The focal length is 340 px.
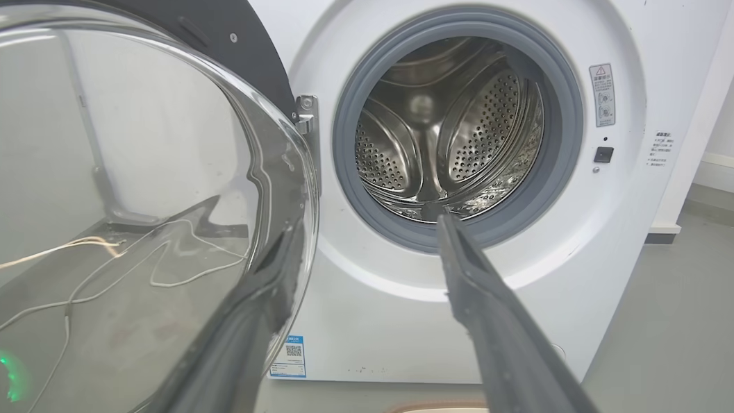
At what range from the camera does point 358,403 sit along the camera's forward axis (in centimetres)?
63.8

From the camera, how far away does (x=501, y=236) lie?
1.722 feet

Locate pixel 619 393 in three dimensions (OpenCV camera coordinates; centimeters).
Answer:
(51.1, 38.0, 65.3)

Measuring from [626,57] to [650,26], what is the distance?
0.041 meters

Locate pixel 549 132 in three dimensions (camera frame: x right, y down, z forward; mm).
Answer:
(262, -106, 476)

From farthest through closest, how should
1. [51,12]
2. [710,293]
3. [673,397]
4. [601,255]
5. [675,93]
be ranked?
[710,293] > [673,397] > [601,255] > [675,93] > [51,12]

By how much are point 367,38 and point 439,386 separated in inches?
24.70

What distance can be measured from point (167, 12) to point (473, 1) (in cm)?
32.7

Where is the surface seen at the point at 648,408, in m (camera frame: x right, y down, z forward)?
(0.550, 0.396, 0.619)

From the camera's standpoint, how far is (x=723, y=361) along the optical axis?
2.307ft

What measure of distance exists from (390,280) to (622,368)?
1.925 feet

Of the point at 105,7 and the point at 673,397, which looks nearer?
the point at 105,7

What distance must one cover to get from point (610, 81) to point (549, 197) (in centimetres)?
17.3

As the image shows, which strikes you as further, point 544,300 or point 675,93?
point 544,300

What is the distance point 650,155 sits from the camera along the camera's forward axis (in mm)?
440

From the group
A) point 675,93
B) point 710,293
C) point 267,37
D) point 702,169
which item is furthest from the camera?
point 702,169

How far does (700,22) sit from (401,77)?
0.519 m

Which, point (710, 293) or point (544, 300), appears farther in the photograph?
point (710, 293)

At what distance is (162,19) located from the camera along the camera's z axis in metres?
0.239

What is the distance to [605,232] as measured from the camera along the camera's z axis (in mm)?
492

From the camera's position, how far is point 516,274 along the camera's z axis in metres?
0.545

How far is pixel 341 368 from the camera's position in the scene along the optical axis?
2.091ft

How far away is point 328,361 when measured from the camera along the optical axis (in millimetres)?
630
